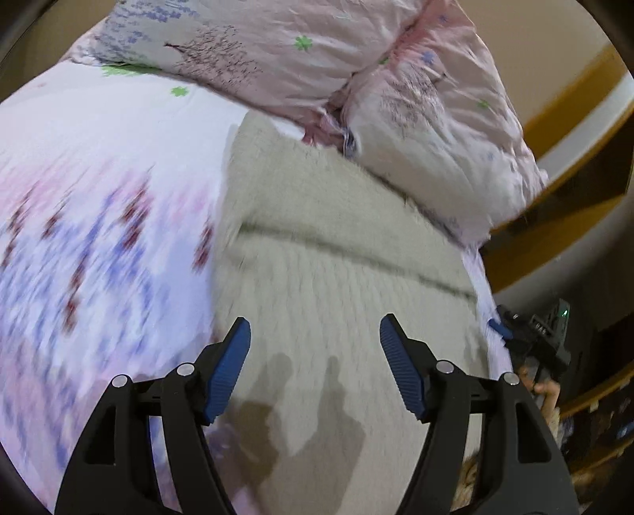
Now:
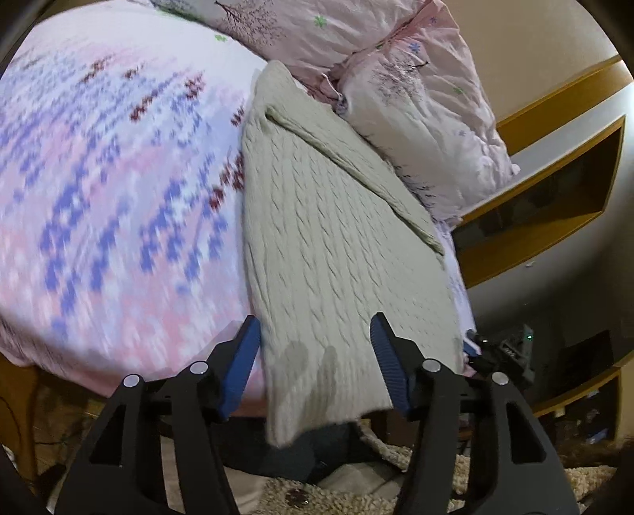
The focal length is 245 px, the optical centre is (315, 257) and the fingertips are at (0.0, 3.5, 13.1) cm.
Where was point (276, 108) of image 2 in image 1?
[256, 210]
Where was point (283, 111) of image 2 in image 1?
[267, 207]
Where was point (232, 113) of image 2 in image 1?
[195, 246]
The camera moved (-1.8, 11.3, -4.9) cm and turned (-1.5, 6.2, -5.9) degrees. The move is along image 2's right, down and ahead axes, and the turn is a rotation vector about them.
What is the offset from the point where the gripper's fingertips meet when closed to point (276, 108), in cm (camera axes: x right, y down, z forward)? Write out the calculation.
Match in image 1: (256, 210)
Lens distortion: too large to triangulate
Estimated depth: about 22.5 cm
Right of the camera: about -4.2 cm
Down from the camera: about -16.0 cm
From the fingertips = (right, down, depth) - fingertips = (-4.2, -16.0, 22.5) - (0.0, 3.5, 13.1) = (-4.2, -19.5, 9.4) cm
Is that point where the fingertips would close? no
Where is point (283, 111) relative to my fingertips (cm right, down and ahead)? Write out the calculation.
Match in image 1: (267, 207)
Lens distortion: too large to triangulate
Estimated depth: about 23.6 cm
Right of the camera: about -3.6 cm
Down from the camera: about -16.3 cm
From the fingertips = (right, down, depth) - fingertips = (-3.6, -16.3, 23.6) - (0.0, 3.5, 13.1) = (-3.6, -19.8, 10.5) cm
Is that point where the fingertips would close? no
